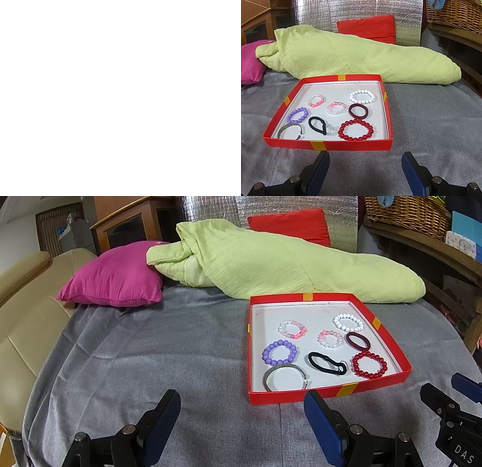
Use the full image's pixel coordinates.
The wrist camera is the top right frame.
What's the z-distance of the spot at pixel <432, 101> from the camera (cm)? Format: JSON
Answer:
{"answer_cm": 36.1}
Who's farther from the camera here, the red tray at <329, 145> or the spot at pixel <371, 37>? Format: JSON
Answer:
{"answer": "spot at pixel <371, 37>"}
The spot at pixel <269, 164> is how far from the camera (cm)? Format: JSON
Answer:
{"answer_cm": 19.6}
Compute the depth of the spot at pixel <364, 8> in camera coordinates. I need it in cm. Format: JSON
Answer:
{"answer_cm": 85.0}
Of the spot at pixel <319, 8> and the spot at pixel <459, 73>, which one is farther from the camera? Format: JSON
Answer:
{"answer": "spot at pixel <319, 8>"}
